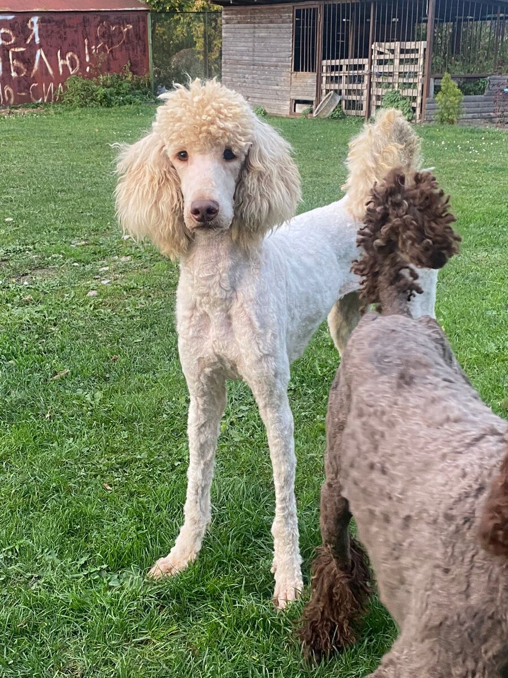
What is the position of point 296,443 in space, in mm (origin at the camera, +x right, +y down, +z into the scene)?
(242, 594, 3635)

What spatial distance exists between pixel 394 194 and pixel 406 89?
54.2 feet

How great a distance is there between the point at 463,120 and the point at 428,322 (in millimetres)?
17598

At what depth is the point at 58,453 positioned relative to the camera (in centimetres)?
352

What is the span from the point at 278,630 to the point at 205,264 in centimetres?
147

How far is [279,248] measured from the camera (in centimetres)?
297

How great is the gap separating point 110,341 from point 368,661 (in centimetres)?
308

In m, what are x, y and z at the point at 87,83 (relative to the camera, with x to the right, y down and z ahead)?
(-5.05, -7.75, 19.47)

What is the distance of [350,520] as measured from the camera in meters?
2.33

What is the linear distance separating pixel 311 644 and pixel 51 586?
111cm

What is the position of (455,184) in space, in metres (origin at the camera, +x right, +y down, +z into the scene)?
(3.00, -2.29, 9.51)

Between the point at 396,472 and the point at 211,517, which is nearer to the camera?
the point at 396,472

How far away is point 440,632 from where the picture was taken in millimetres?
1445

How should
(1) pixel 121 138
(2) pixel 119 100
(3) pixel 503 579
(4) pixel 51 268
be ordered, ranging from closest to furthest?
(3) pixel 503 579, (4) pixel 51 268, (1) pixel 121 138, (2) pixel 119 100

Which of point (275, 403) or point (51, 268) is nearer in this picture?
point (275, 403)

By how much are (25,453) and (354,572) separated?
6.47ft

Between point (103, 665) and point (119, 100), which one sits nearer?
point (103, 665)

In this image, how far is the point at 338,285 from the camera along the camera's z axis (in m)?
3.31

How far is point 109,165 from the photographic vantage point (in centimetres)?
1099

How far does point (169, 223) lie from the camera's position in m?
2.55

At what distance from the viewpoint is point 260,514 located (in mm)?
3096

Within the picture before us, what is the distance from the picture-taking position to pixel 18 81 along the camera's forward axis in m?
19.6

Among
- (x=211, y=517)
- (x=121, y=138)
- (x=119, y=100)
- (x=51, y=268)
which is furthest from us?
(x=119, y=100)
